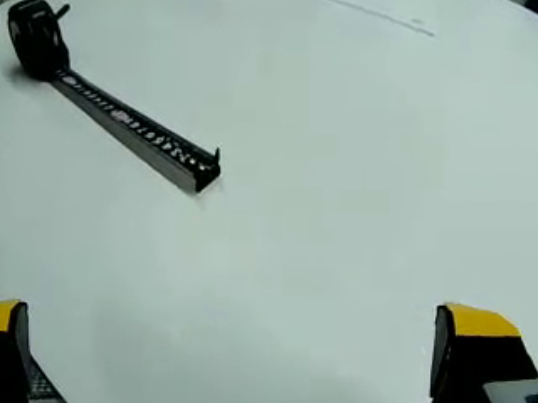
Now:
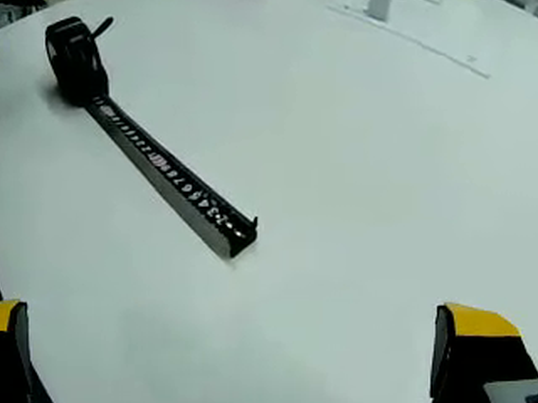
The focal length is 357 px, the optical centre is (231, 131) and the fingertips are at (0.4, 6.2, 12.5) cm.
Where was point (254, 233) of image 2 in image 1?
[217, 167]
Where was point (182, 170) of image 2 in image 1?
[144, 120]
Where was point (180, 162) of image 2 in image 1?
[142, 114]
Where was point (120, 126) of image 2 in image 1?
[82, 92]
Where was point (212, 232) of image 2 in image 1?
[176, 169]
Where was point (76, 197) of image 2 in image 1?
[42, 156]
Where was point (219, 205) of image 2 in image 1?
[181, 146]
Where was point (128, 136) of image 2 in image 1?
[90, 99]
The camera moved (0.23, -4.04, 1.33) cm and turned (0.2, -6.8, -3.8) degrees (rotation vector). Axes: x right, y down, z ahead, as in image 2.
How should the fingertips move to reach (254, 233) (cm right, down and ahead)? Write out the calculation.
Match in image 1: (217, 167)
Lens distortion: small
With the camera's turn undone = (217, 167) rotated by (-0.2, 6.8, 3.8) degrees = (257, 169)
Parallax in y = 169 - 233 = -64 px
Pixels from centre = 169 - 131 = 38 px
Depth = (focal length * move down - pixels from centre * move ahead) / parallax = (357 * (-4.04) - 38 * 1.33) / (-64) = (-1442.28 - 50.54) / (-64) = -1492.82 / (-64) = 23.3 cm
Right of the camera: about 1.5 cm
Down from the camera: about 6.9 cm
Offset = (right, down, depth) - fingertips = (1.5, 6.9, 23.3) - (0.4, 6.2, 12.5) = (1.1, 0.7, 10.8) cm
Between the fingers? no
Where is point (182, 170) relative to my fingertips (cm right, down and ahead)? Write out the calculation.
Match in image 1: (144, 120)
Lens distortion: small
With the camera's turn undone = (144, 120) rotated by (-0.2, 6.8, 3.8) degrees = (189, 117)
Parallax in y = 117 - 170 = -53 px
Pixels from centre = 117 - 131 = -14 px
Depth = (focal length * move down - pixels from centre * move ahead) / parallax = (357 * (-4.04) - (-14) * 1.33) / (-53) = (-1442.28 - (-18.62)) / (-53) = -1423.66 / (-53) = 26.9 cm
Right of the camera = (x - centre x) * depth / focal length = (182 - 231) * 26.9 / 357 = -3.7 cm
Down from the camera = (y - centre y) * depth / focal length = (170 - 131) * 26.9 / 357 = 2.9 cm
Offset = (right, down, depth) - fingertips = (-3.7, 2.9, 26.9) - (0.4, 6.2, 12.5) = (-4.1, -3.3, 14.4) cm
Between the fingers? no
